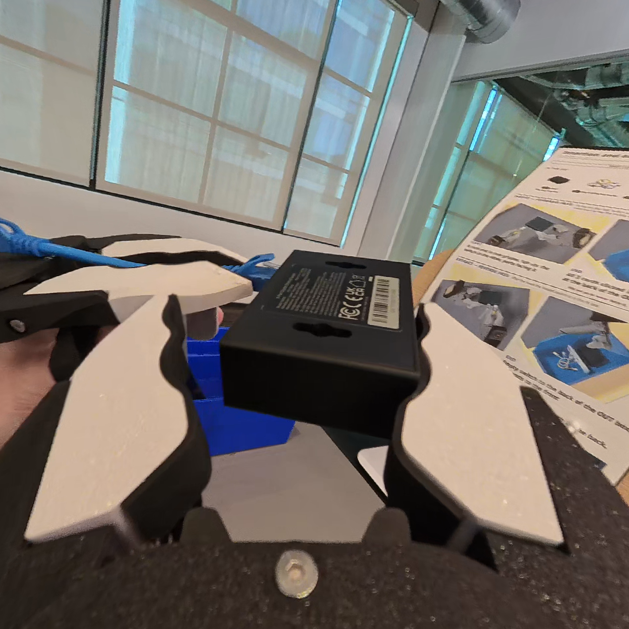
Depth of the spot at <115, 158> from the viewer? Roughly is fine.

8 ft.

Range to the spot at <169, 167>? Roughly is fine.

9 ft.

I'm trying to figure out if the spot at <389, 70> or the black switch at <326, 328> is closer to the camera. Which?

The black switch at <326, 328>.

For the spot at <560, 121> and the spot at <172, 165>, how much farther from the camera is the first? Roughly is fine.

7 ft.

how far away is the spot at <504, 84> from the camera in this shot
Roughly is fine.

13 ft.

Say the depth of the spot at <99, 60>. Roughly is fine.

7 ft.

